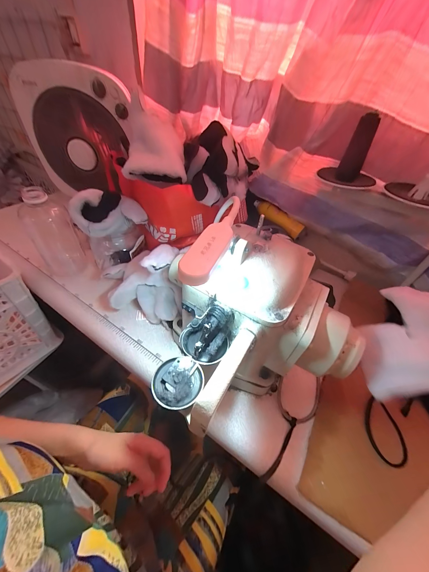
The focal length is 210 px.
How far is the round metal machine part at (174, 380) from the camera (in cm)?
24.7
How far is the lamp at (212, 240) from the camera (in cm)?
20.6
